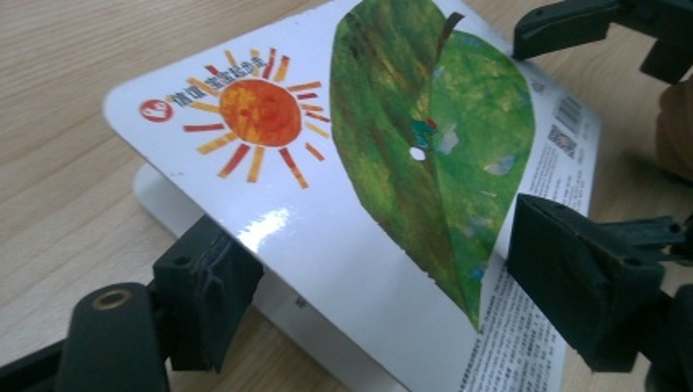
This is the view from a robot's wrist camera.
> Tell me the distance between the spot at pixel (525, 218) and the cover located at (344, 196). A rough figure will do.
I'd say 5 centimeters.
> The cover located at (344, 196) is how far from the camera? A rough figure will do.
8 centimeters, roughly.
> Can you tell if the spot at pixel (228, 312) is more than 10 centimeters away from the camera? Return a boolean.
false
> How far is the spot at pixel (626, 253) from me, looking through this camera? A rough figure will do.
Approximately 6 centimeters.
> If you measured straight from the spot at pixel (228, 312) to the spot at pixel (626, 253) with a ruler, what would you get? A rough figure will do.
Somewhere around 8 centimeters.
